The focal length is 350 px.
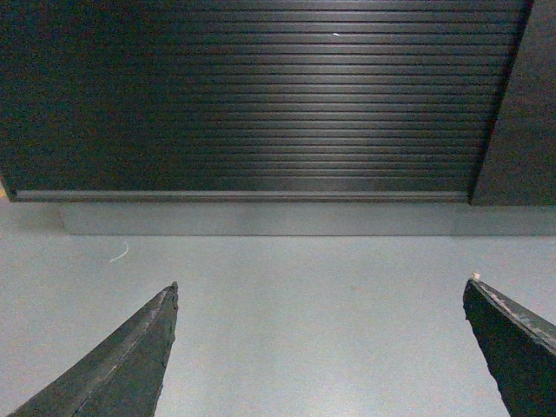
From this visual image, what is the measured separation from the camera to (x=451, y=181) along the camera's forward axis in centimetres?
98.4

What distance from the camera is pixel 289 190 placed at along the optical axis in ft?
3.263

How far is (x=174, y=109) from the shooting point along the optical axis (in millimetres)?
883

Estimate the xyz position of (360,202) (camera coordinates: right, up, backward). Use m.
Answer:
(0.218, 0.036, -0.999)

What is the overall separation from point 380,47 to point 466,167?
40.5 centimetres

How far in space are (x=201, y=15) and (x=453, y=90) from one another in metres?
0.635

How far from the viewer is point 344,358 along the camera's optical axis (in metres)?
0.732

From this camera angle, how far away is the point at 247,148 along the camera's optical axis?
3.059 ft

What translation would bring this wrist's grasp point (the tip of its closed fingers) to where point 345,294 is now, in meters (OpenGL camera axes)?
(0.144, -0.180, -0.784)

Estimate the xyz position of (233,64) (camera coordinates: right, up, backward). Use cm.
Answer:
(-12.5, 36.4, -83.7)

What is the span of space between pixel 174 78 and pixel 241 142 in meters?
0.223

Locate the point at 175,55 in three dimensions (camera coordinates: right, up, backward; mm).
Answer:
(-260, 380, -820)

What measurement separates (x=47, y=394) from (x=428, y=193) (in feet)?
3.362

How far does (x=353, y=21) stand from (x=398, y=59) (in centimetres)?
14.1

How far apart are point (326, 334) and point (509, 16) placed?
0.841m

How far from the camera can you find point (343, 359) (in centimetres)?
73.0

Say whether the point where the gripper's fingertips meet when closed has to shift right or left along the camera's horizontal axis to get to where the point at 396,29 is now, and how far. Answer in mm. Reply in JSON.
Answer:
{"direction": "right", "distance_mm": 250}

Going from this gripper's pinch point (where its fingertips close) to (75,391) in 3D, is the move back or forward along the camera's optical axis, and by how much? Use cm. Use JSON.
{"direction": "back", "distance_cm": 3.7}

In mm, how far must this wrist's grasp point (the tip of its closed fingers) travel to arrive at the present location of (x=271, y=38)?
835

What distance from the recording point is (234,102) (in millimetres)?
884

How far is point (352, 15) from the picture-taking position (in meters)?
0.784

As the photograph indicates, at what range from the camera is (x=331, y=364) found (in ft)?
2.361
